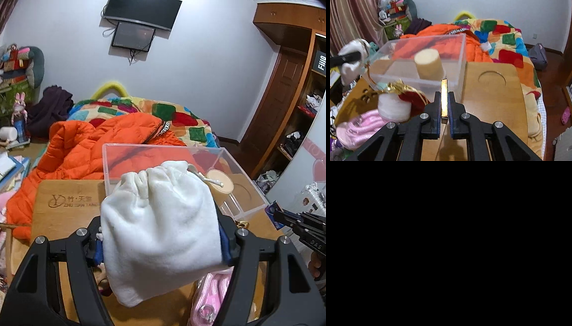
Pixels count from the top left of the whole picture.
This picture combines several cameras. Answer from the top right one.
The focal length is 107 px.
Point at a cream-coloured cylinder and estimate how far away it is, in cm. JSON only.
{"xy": [428, 64], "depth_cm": 20.3}
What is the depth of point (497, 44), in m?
0.623
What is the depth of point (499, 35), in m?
0.659
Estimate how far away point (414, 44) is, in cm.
30.6
